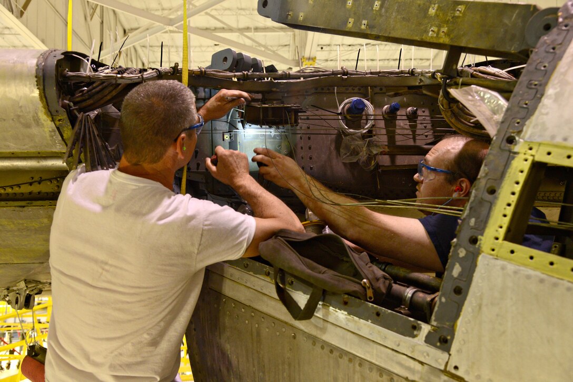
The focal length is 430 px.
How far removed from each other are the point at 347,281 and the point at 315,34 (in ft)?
24.4

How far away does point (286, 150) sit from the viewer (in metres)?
3.33

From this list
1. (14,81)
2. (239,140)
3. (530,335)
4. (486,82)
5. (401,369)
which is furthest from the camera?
(239,140)

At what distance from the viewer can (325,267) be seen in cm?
217

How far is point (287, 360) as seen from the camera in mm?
2215

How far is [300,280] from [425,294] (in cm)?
61

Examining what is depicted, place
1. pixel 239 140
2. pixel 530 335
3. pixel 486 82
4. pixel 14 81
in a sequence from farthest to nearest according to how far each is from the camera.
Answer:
1. pixel 239 140
2. pixel 14 81
3. pixel 486 82
4. pixel 530 335

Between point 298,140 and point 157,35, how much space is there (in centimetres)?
856

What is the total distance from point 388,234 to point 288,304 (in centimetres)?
80

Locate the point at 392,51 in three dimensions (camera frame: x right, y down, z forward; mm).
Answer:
(2885, -3787, 11562)

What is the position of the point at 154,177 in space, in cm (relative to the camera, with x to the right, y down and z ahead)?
(-65, -7, 208)

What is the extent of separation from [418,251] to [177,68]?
2026mm

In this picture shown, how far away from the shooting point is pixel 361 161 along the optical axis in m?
3.30

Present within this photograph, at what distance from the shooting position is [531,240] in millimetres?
2223

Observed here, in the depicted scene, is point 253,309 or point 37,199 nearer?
point 253,309

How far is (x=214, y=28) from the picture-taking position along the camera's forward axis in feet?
36.1

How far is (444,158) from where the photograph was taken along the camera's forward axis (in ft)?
9.16

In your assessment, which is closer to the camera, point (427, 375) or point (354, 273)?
point (427, 375)

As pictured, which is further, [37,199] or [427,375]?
[37,199]

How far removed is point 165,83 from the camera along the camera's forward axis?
81.2 inches

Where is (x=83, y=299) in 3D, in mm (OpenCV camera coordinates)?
(-957, 510, 2006)

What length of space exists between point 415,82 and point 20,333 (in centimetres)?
926

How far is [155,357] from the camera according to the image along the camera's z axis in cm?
205
